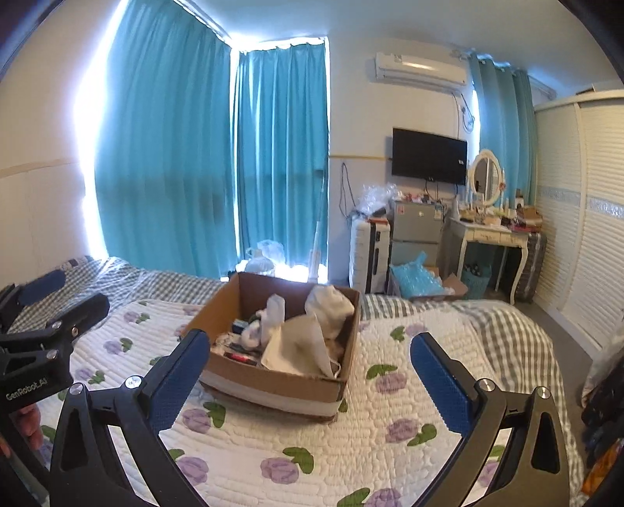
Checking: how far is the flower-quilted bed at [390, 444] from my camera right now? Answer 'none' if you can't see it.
Around 0.23 metres.
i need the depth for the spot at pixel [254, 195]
Depth: 2.25 metres.
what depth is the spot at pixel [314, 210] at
Maybe 2.27 metres.
